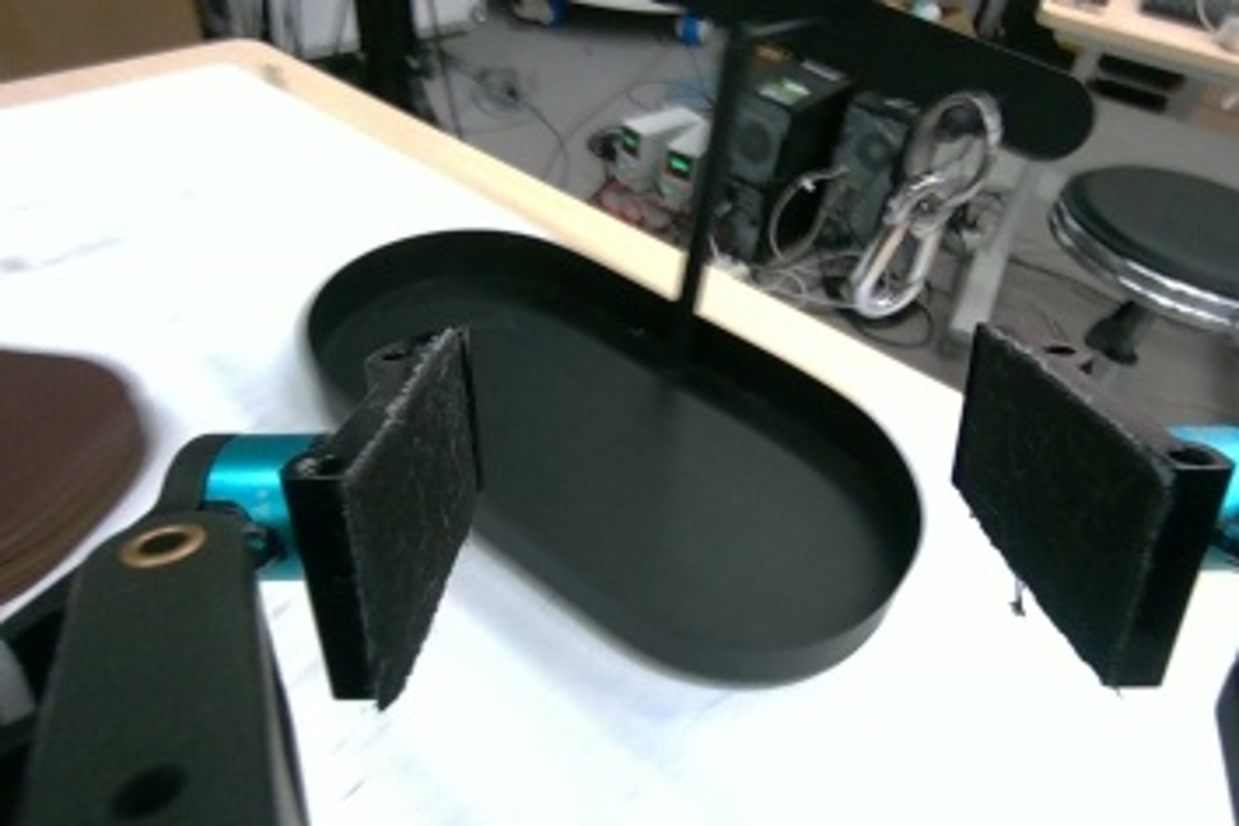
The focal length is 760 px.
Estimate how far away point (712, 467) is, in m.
0.347
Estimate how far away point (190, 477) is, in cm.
8.2
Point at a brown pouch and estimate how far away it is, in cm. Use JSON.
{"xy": [26, 414], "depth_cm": 28.4}
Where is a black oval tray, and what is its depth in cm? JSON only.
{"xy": [701, 498], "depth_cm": 33.4}
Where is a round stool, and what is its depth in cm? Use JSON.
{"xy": [1212, 264], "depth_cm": 83.4}
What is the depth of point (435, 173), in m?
0.515
